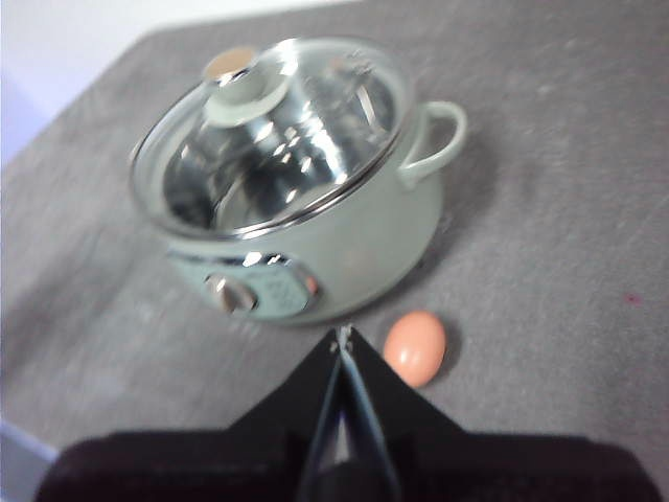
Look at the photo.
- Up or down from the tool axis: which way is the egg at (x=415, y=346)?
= down
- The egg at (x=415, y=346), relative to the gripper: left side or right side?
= right
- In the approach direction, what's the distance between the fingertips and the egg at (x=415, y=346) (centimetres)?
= 17.0
